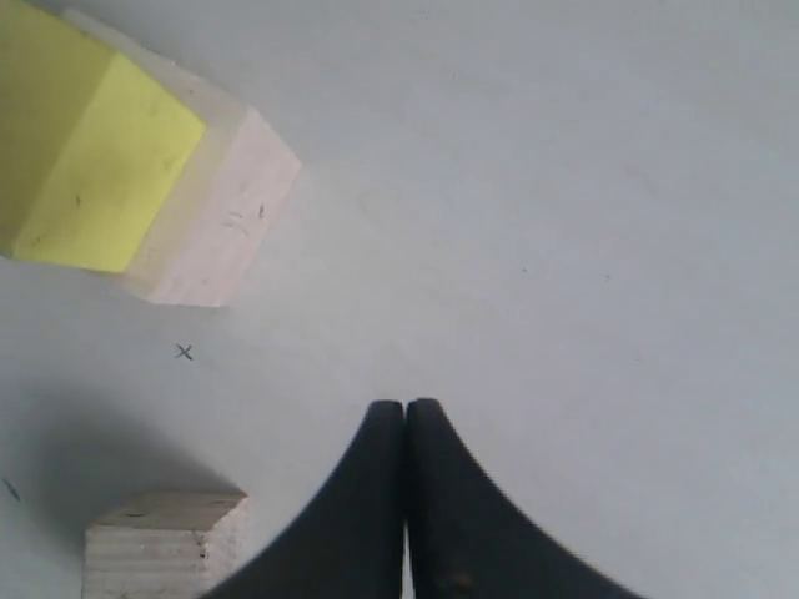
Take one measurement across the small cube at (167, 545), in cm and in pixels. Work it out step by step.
Physical size ~ 6.2 cm
Edge pixels: (86, 545), (241, 545)
Size in the image = 241 - 86 = 155 px
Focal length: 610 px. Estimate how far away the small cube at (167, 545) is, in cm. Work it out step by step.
Depth = focal length * physical size / size in the image = 610 * 6.2 / 155 = 24.4 cm
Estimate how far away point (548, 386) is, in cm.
28.3
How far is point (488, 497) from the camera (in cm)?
8.1
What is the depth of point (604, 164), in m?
0.289
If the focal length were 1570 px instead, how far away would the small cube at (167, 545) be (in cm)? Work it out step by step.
Depth = focal length * physical size / size in the image = 1570 * 6.2 / 155 = 62.8 cm
